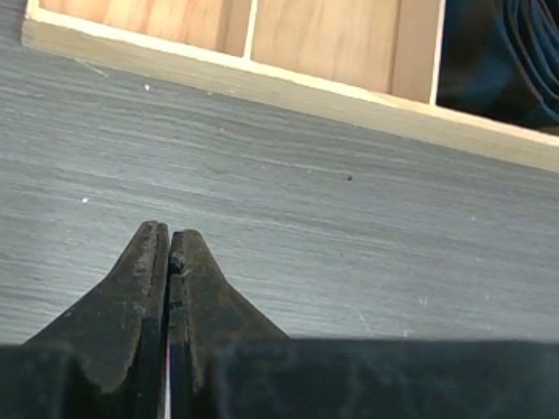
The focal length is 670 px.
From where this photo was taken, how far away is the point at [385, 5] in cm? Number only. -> 43
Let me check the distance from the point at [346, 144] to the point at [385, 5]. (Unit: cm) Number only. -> 9
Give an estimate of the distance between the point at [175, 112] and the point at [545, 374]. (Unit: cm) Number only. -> 35
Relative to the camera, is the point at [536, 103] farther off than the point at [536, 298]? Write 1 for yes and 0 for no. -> 0
